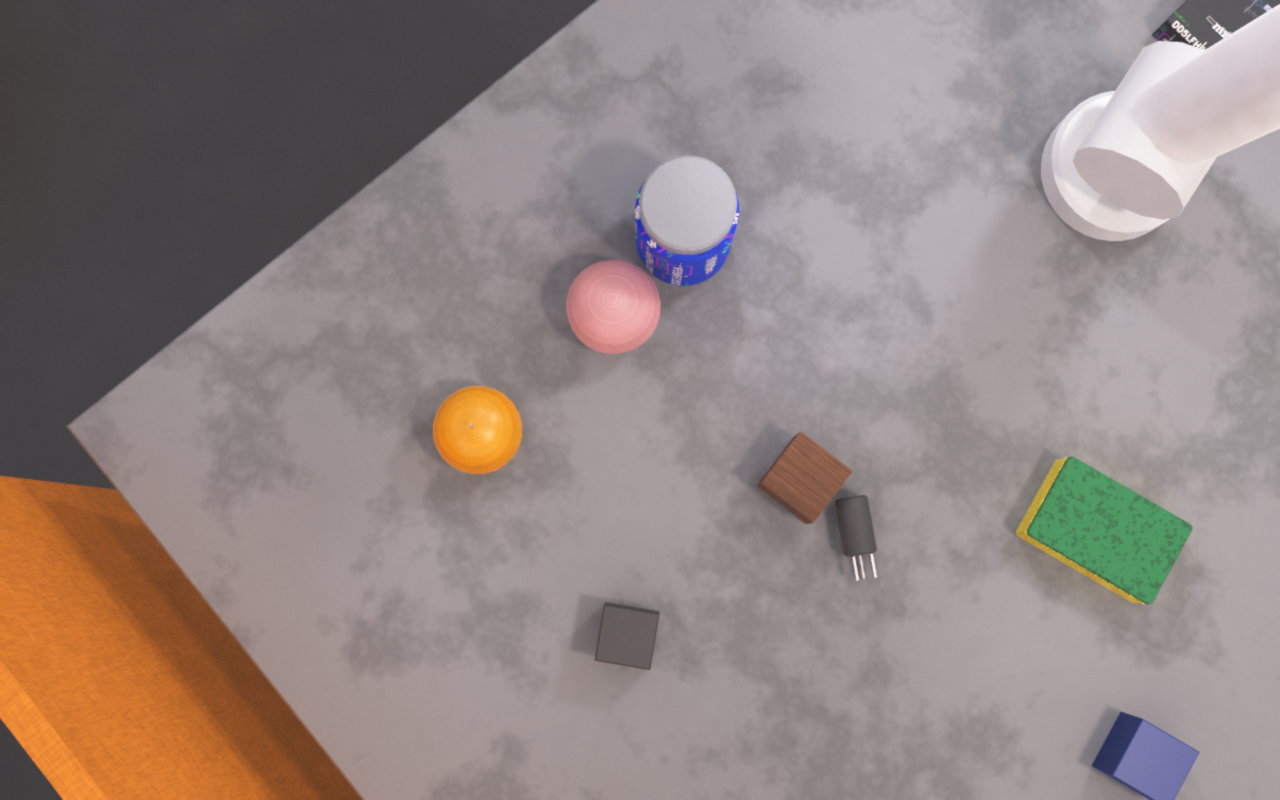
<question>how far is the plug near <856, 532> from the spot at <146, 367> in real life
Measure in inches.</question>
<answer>20.7</answer>
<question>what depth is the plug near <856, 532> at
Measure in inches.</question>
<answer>37.3</answer>
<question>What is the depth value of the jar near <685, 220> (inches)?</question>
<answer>35.1</answer>
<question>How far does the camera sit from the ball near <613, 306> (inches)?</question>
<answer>36.6</answer>
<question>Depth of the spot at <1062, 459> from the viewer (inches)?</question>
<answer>38.0</answer>
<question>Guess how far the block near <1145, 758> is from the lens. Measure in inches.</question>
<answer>36.1</answer>
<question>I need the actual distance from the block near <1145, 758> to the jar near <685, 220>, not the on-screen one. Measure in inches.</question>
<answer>18.8</answer>
